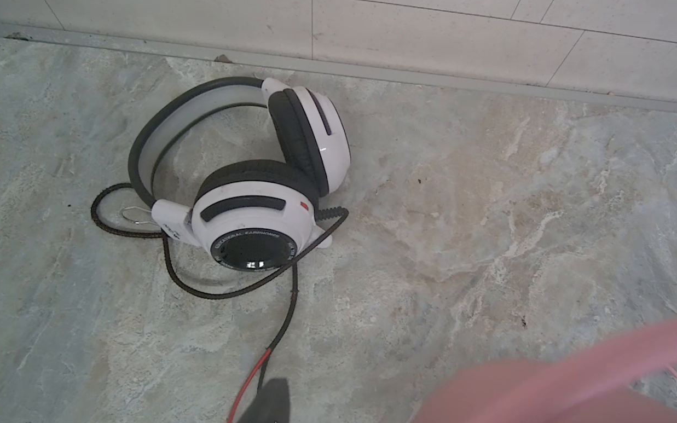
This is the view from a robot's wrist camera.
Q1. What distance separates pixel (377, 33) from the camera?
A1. About 446 mm.

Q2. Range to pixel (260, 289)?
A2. It's 349 mm away.

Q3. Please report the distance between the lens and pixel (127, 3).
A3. Approximately 438 mm.

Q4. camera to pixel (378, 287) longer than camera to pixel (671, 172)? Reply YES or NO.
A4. NO.

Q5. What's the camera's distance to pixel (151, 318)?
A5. Approximately 336 mm.

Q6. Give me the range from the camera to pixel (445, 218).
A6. Maybe 384 mm.

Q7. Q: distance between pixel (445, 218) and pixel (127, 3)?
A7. Somewhere around 432 mm.

